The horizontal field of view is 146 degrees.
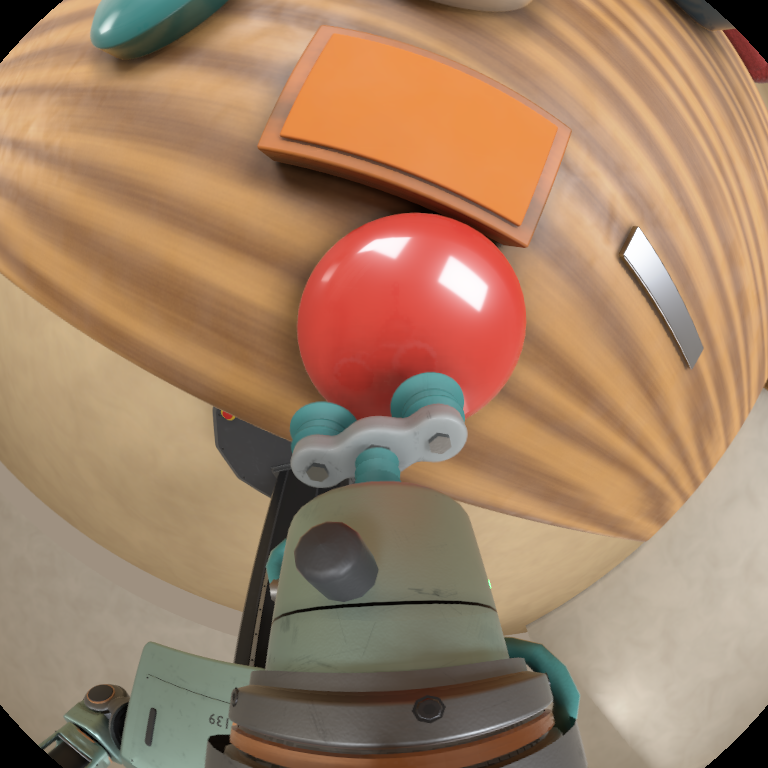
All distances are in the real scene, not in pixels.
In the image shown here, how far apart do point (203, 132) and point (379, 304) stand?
151mm

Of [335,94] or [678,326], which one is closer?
[335,94]

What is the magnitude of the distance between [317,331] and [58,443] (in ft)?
7.872

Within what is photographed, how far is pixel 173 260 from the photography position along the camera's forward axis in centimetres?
14.2

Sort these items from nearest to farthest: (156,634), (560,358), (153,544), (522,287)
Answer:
(522,287) < (560,358) < (153,544) < (156,634)

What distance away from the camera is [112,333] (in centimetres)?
15.7

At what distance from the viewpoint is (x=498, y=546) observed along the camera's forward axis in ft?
5.468

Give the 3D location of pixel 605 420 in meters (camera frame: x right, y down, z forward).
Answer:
(0.200, 0.033, 0.220)

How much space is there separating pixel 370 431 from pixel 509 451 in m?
0.164

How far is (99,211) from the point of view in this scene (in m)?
0.115

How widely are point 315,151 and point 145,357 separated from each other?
0.176 m

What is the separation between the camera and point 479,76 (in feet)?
0.279

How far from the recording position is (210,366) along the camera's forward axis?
176mm

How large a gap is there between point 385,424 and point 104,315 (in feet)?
0.723

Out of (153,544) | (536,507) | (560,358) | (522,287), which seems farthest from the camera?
(153,544)

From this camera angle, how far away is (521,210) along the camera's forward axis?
0.117 meters

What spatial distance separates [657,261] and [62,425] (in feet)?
7.818

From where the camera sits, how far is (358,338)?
0.136m

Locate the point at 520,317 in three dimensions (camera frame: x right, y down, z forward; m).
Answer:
(0.069, -0.034, 0.139)

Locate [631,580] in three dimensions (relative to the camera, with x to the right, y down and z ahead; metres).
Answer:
(2.855, 2.267, 2.103)

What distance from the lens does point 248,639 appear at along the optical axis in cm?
40.8

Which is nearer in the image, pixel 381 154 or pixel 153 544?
pixel 381 154

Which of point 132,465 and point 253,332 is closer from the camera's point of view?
point 253,332
